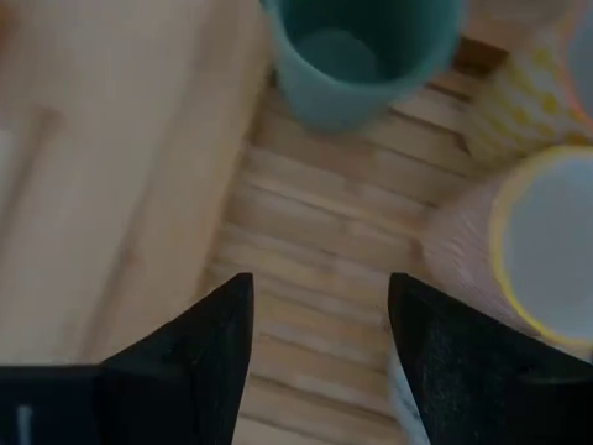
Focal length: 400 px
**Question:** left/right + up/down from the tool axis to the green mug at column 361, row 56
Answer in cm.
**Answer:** Right 3.7 cm and up 7.2 cm

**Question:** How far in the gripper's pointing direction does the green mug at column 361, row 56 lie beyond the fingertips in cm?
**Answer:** 20.0 cm

